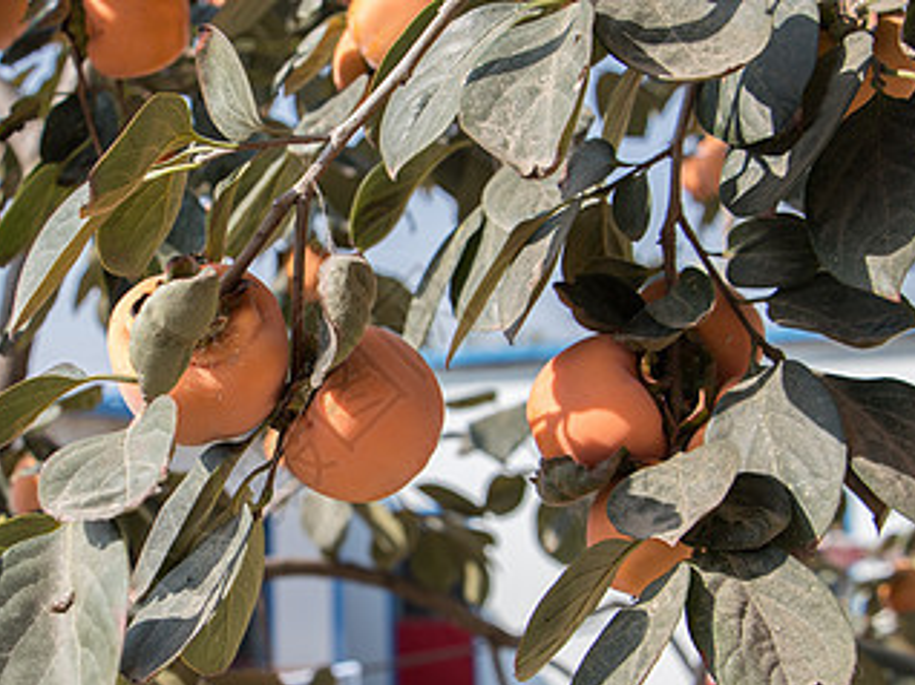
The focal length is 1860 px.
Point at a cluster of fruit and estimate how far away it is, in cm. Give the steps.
Location: (254, 381)
Edge pixels: (110, 326), (435, 444)
Size in pixels = sqrt((435 - 110)^2 + (444 - 326)^2) = 346 px
True size ≈ 15.4 cm
Depth = focal length * true size / size in pixels = 1860 * 15.4 / 346 = 82.8 cm
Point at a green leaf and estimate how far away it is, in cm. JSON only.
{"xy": [50, 637], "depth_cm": 72.2}
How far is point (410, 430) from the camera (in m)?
0.85
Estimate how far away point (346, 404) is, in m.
0.82
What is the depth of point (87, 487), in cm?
75.3
